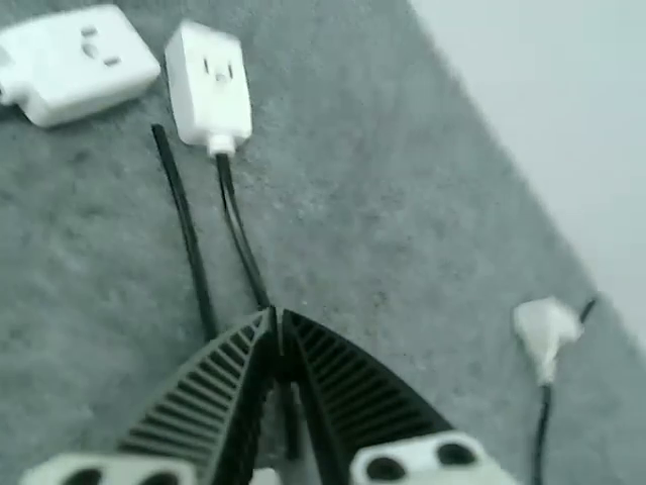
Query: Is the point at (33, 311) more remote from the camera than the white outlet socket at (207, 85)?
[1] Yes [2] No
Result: 2
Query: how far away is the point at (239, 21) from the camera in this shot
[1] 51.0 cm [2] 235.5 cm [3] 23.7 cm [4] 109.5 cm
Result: 3
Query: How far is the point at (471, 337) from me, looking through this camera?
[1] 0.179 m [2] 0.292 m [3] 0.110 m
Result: 2
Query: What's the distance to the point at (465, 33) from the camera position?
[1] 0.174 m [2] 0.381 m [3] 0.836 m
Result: 2
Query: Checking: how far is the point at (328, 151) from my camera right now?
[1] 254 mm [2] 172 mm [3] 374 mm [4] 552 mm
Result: 1
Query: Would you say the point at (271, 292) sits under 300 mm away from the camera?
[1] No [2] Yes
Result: 2
